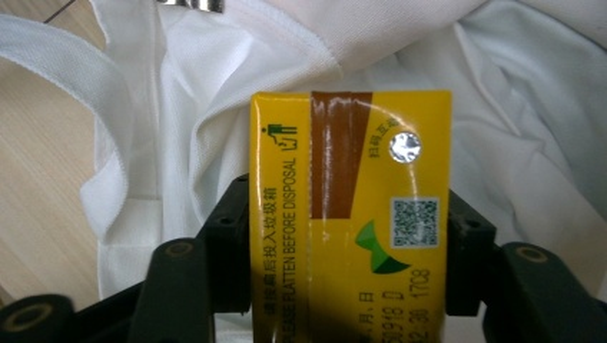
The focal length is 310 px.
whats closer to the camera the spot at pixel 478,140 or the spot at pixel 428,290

spot at pixel 428,290

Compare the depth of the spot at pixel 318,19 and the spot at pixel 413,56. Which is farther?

spot at pixel 413,56

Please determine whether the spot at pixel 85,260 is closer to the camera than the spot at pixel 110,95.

No.

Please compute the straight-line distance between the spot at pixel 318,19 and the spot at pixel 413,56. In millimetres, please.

61

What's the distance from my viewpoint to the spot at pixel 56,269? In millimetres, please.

161

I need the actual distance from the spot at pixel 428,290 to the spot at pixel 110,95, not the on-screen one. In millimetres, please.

121

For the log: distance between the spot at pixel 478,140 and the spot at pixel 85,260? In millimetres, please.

212

